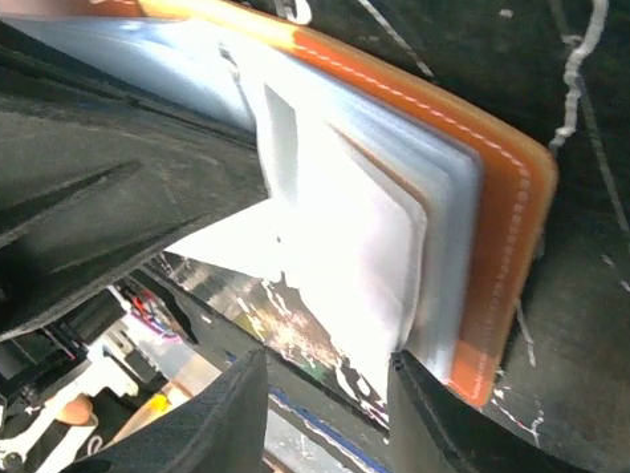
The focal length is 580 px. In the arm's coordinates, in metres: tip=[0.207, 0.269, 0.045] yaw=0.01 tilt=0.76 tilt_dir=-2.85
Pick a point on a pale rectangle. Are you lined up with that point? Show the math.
Pale rectangle: at (353, 242)
Going straight down, the gripper lands at: (365, 314)
Offset right in the picture ≈ -0.008 m
Offset up in the picture ≈ 0.024 m
Picture right, in the arm's axes = (cos(yaw), sin(yaw)) = (cos(0.01), sin(0.01)) = (1.000, 0.010)
Picture up, in the arm's axes = (-sin(yaw), cos(yaw)) = (-0.010, 1.000)
Move = offset right × picture right + offset up × picture up = -0.008 × (1.000, 0.010) + 0.024 × (-0.010, 1.000) = (-0.008, 0.024) m
Target = tip + move = (0.207, 0.269) + (-0.008, 0.024) = (0.199, 0.293) m
Length of the move = √((-0.008)² + 0.024²) = 0.025 m
Lined up (within 0.02 m)? 0.025 ≥ 0.02, so no
